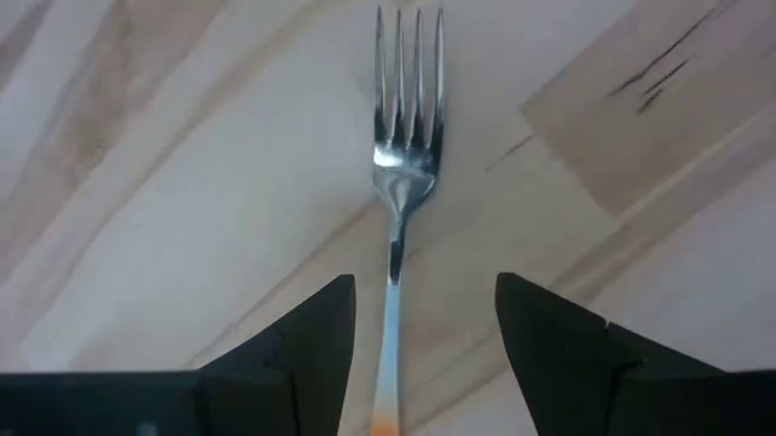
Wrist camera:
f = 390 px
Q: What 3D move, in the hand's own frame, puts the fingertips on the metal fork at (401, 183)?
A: Left by 0.6 centimeters / up by 2.1 centimeters / forward by 3.1 centimeters.
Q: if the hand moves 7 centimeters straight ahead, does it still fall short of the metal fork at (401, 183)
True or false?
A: False.
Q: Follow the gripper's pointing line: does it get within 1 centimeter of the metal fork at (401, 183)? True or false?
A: False.
